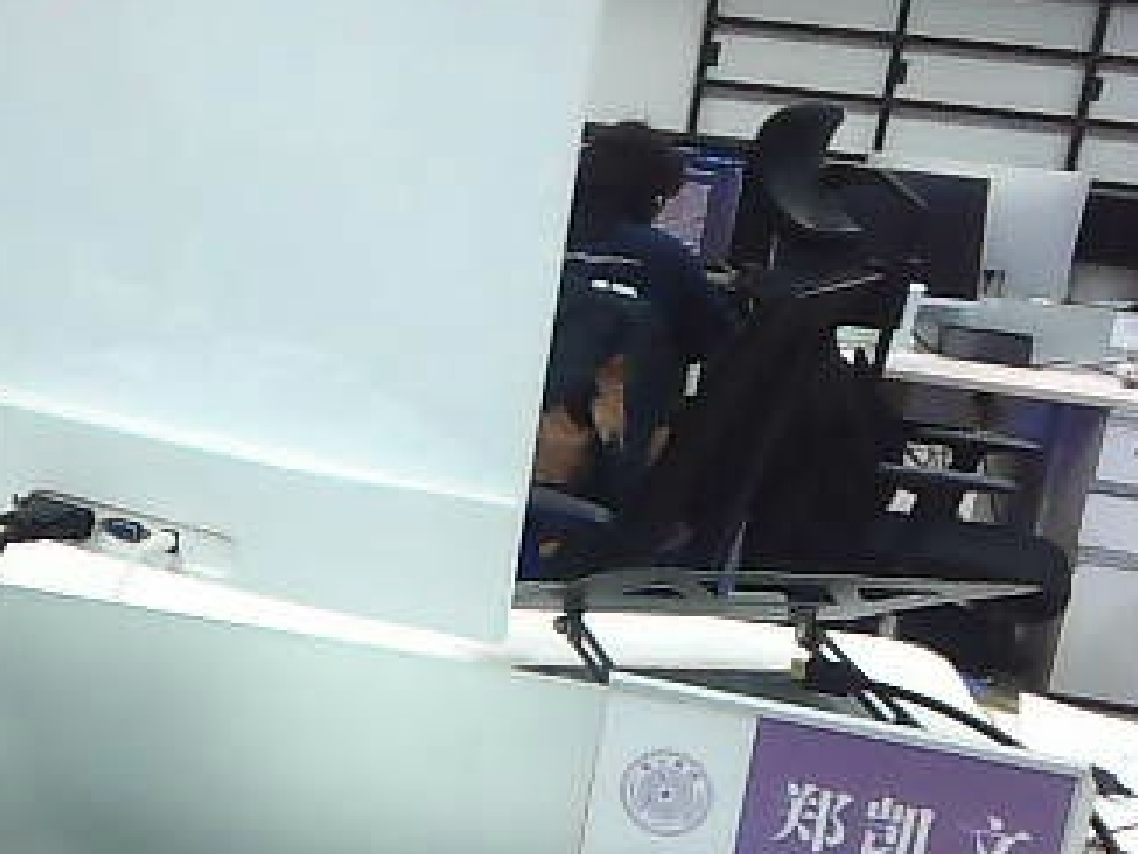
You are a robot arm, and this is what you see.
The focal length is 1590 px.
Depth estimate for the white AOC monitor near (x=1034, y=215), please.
Its depth is about 171.3 in.
